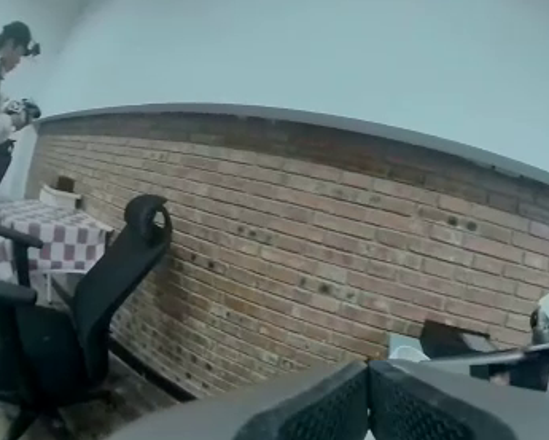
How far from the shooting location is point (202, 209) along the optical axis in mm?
1129

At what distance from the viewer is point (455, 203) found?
66.3 cm

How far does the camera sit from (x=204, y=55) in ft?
3.560

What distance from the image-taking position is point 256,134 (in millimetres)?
1047

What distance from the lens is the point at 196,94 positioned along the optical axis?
1057 millimetres

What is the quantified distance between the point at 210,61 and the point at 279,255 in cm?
91.9

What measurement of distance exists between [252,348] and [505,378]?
98.8cm

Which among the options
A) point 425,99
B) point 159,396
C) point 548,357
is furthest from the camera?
point 159,396

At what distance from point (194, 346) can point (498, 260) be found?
1335mm

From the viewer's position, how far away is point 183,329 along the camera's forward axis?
1130 mm

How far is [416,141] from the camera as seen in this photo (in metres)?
0.684

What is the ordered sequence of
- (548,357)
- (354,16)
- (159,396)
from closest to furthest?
(548,357), (354,16), (159,396)

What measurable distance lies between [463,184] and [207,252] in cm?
106.3

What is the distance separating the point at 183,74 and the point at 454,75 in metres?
1.161

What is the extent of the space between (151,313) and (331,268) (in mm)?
991

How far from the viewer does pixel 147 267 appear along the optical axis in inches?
31.98

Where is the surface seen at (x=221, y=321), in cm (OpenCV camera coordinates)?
(-24.2, 42.5, 103.1)

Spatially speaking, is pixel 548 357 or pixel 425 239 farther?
pixel 425 239

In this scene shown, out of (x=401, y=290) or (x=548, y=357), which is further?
(x=401, y=290)

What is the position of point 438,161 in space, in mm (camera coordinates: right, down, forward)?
(556, -222, 705)

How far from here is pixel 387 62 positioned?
0.700 m

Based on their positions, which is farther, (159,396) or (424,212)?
(159,396)

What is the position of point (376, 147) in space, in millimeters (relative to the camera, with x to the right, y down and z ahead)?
(355, -275, 813)
